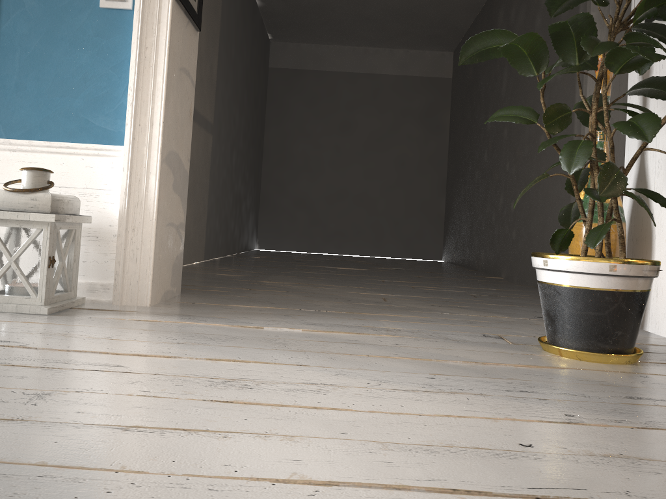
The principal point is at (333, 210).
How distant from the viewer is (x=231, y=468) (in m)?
0.76

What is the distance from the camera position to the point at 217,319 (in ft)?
6.32

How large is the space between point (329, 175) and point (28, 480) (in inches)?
298

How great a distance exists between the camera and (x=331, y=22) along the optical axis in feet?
24.2

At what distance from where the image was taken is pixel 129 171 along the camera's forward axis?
7.01 feet

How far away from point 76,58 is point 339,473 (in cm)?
199

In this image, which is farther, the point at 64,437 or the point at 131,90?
the point at 131,90

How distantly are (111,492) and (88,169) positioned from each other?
1.73 meters

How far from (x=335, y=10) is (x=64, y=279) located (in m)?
5.71

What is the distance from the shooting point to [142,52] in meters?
2.17

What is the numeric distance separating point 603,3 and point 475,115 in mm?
4892

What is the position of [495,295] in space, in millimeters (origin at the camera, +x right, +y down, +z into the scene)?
(963, 509, 3414)

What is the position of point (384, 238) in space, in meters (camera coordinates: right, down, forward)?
(0.72, 0.41, 8.17)

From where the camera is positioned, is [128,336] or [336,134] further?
[336,134]

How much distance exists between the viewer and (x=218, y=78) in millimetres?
5066

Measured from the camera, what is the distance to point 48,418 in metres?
0.91

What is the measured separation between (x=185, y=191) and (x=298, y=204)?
565cm

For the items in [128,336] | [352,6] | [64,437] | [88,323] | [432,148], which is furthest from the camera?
[432,148]

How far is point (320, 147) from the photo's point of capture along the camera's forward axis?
8230mm

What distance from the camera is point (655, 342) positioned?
2028 mm

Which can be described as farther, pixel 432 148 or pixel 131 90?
pixel 432 148

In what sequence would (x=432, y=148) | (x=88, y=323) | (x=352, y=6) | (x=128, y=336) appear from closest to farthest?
(x=128, y=336), (x=88, y=323), (x=352, y=6), (x=432, y=148)

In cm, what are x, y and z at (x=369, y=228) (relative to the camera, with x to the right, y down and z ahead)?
(52, 26, 818)
